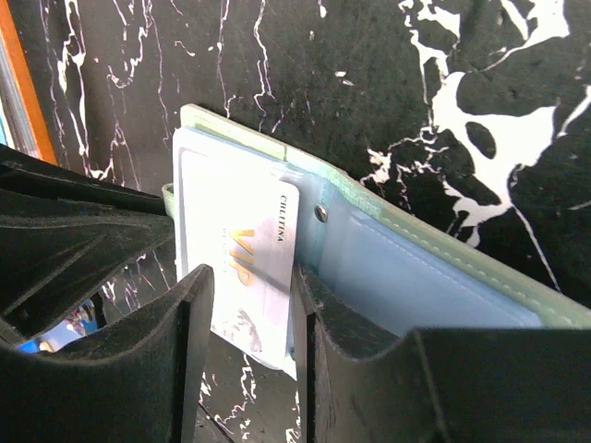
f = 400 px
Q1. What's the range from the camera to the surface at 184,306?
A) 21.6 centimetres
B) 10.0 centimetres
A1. B) 10.0 centimetres

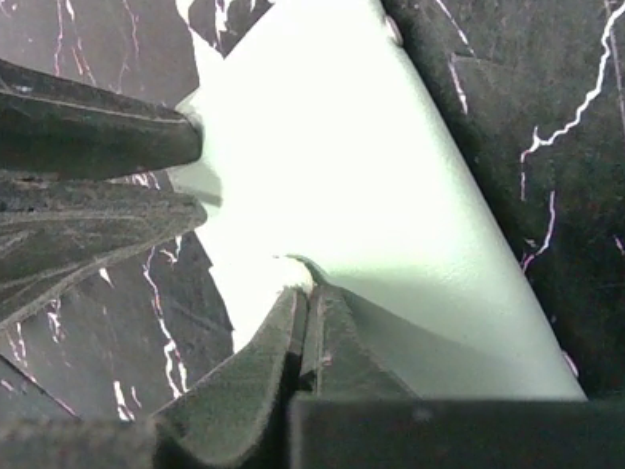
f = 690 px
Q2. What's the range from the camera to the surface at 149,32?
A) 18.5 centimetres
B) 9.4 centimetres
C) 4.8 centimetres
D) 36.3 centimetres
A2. A) 18.5 centimetres

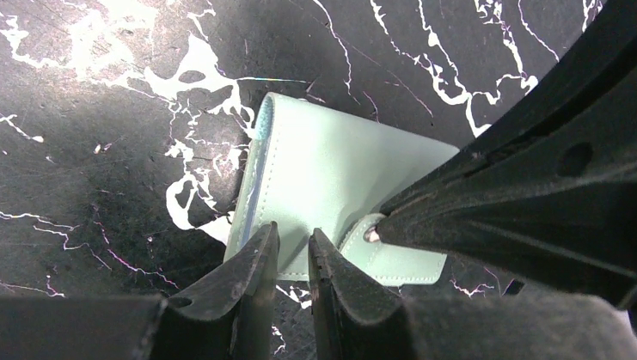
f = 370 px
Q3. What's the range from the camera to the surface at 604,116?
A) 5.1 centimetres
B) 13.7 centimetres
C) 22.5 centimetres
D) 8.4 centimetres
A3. D) 8.4 centimetres

